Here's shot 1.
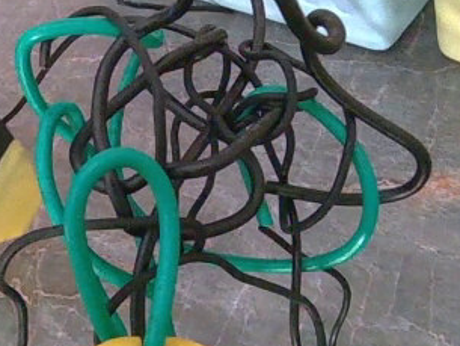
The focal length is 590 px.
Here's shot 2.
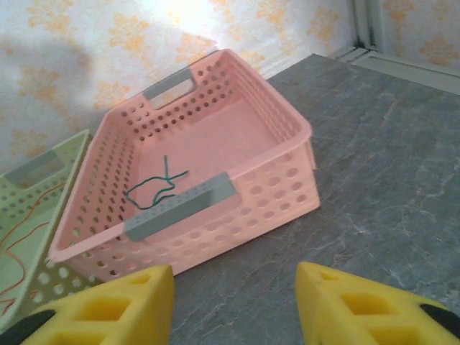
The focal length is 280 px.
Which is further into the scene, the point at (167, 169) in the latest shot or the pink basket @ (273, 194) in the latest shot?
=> point at (167, 169) in the latest shot
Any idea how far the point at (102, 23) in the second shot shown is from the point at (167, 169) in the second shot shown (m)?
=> 0.215
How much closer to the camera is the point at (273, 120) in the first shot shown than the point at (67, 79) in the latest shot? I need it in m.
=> 0.282
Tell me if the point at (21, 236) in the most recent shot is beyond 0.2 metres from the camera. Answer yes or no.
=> yes
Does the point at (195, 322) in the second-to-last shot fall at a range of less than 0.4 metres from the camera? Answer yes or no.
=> yes
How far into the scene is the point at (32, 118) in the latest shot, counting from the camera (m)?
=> 0.405
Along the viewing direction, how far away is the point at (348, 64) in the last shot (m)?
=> 0.408
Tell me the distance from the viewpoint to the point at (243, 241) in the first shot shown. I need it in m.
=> 0.200
